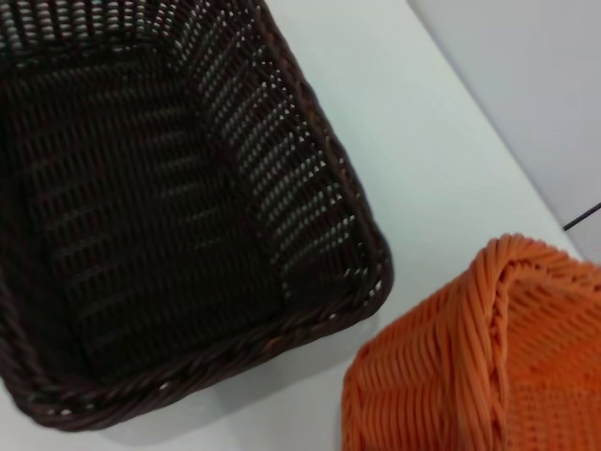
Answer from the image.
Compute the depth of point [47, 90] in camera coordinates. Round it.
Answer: Maybe 40 centimeters.
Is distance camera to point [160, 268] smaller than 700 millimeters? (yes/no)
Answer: yes
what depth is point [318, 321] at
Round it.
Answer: About 28 centimeters from the camera.
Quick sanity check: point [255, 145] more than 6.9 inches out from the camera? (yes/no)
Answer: yes
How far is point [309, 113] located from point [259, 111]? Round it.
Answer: Close to 5 centimeters.
